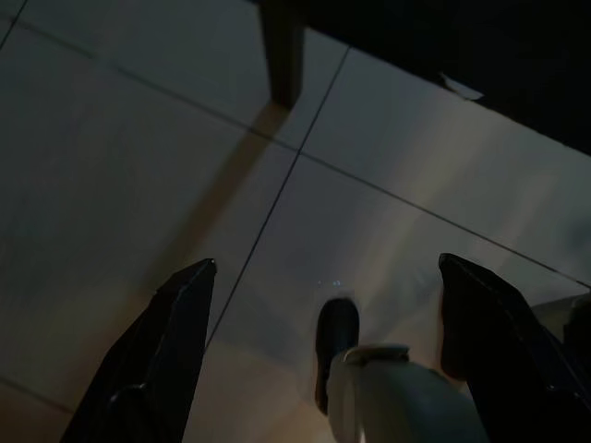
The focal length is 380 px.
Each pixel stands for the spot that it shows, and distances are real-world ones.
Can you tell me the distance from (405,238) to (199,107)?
42.5cm

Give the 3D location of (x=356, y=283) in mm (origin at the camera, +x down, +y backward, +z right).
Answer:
(108, -628, 92)

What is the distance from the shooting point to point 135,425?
6.6 cm

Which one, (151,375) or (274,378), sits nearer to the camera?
(151,375)

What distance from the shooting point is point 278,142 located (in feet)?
2.13

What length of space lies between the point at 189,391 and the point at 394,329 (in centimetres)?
57.6

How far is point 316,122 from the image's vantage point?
657 millimetres

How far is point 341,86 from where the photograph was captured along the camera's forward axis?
0.66 metres

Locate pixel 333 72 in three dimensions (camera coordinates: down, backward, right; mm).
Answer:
(-261, -664, 57)

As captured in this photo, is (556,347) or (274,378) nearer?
(556,347)

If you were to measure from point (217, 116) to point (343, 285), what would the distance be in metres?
0.36

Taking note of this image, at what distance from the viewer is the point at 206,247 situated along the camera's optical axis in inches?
24.99

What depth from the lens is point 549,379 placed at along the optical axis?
6.8 cm

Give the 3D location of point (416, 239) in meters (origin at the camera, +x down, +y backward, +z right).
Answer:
(0.034, -0.636, 0.195)

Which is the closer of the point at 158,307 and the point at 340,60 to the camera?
the point at 158,307

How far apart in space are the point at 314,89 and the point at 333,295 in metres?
0.36

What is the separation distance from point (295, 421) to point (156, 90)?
62.3cm

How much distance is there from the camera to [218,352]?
0.61m

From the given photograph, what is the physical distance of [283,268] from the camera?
63.0 centimetres

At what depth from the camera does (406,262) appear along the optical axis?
63.1cm

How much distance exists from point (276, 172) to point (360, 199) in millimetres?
151
